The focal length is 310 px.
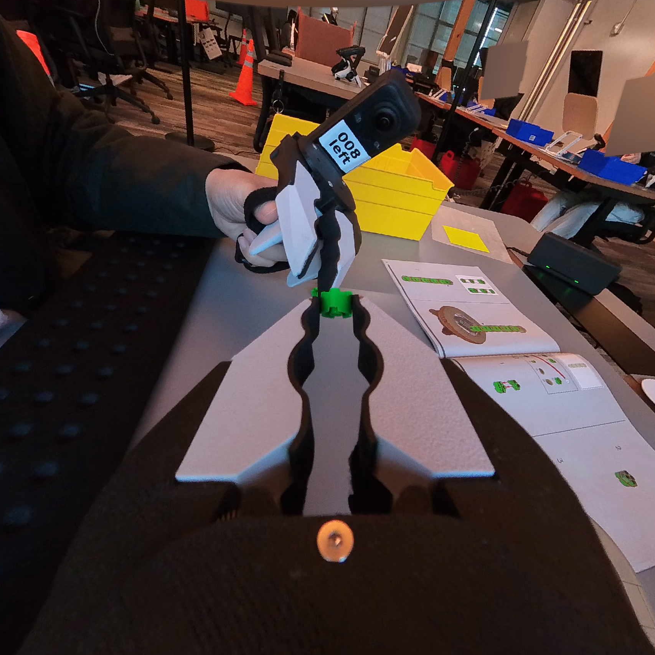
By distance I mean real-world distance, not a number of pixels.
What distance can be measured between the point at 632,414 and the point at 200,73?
6.64m

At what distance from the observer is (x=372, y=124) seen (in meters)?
0.24

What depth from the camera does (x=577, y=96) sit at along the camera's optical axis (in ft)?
6.12

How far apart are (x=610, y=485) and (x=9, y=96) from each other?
57.1cm

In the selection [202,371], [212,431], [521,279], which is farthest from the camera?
[521,279]

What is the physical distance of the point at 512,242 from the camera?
0.63 metres

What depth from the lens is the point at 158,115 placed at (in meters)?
3.10

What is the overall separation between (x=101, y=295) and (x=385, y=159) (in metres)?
0.55

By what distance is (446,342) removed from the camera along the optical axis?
33.4 cm

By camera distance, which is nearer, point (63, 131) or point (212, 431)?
point (212, 431)

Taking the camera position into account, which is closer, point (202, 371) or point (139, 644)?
point (139, 644)

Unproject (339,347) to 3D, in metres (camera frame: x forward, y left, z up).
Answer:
(0.304, -0.013, -0.020)

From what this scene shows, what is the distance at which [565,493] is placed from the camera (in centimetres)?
5.8

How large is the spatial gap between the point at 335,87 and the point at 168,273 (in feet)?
4.94

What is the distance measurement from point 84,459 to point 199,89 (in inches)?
215.71

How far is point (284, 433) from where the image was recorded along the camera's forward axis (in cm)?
7.3

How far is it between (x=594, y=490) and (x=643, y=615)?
0.12 meters

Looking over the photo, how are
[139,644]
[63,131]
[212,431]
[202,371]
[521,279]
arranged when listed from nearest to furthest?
1. [139,644]
2. [212,431]
3. [202,371]
4. [63,131]
5. [521,279]

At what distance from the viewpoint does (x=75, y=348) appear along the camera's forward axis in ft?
0.73

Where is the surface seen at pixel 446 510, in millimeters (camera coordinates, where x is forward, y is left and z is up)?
(60, -24, -36)

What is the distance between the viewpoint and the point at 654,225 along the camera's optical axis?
2116mm

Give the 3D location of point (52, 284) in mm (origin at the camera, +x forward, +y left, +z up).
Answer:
(278, 235, 37)

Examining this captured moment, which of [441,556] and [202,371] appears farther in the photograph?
[202,371]
